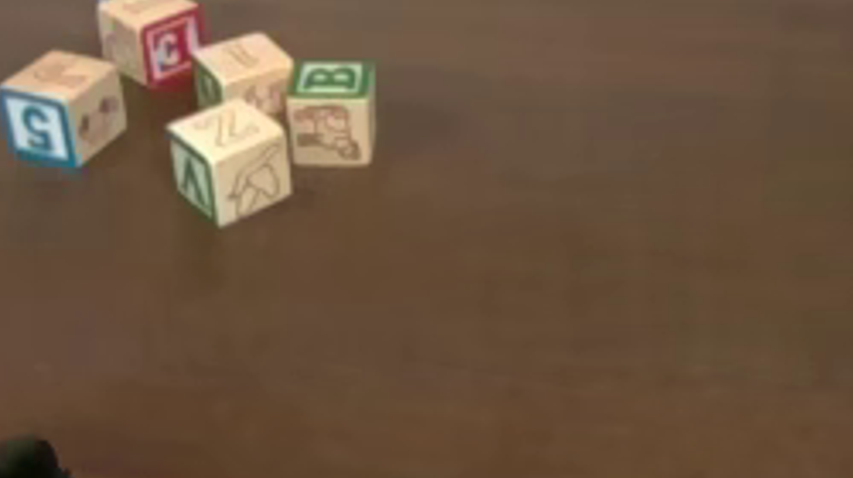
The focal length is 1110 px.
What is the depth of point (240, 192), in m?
0.39
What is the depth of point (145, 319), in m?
0.35
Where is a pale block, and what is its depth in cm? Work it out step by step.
Position in the image: (223, 138)
Edge pixels: (176, 180), (286, 143)
Apparent size = √((286 − 176)² + (180 − 143)²) = 116 px
Physical size ≈ 4.1 cm
Depth = focal length × physical size / apparent size = 1110 × 4.1 / 116 = 39.2 cm
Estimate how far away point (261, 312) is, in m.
0.35
